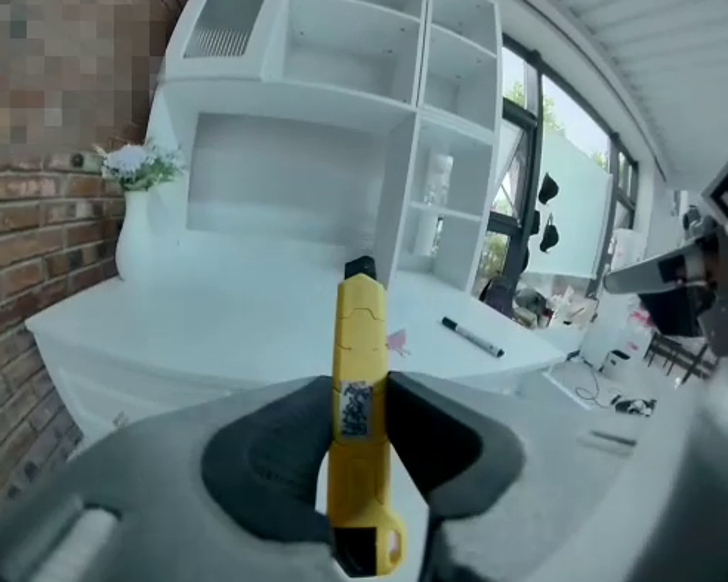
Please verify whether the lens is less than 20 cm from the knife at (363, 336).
yes
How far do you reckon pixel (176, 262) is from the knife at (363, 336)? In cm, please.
I get 67.8 cm.
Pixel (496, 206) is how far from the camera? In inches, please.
57.7 in or so.
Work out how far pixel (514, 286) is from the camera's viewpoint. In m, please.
I'd say 1.478 m.
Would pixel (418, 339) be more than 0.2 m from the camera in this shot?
yes
